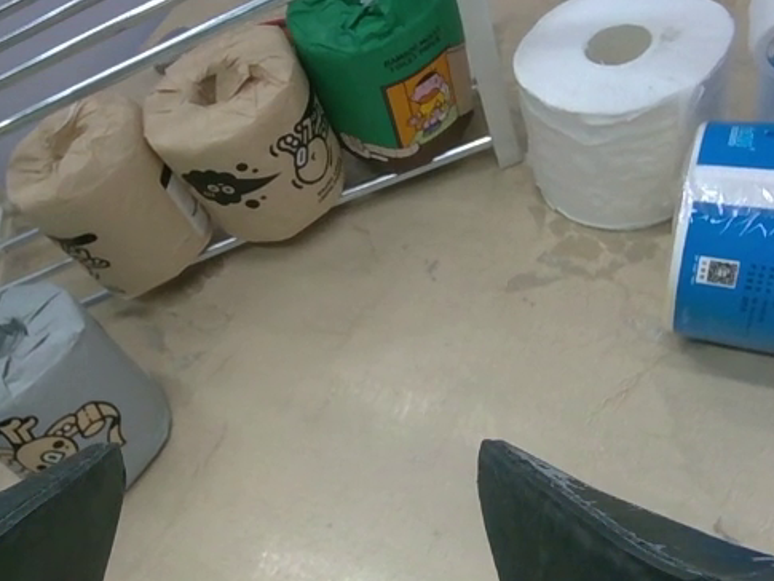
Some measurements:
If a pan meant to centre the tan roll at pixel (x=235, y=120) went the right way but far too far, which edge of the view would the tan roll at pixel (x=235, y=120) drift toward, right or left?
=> Right
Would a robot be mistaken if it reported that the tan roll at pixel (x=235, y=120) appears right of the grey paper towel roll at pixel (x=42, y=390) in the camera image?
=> No
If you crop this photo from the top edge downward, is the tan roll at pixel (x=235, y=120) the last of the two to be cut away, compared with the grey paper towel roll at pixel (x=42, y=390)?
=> No
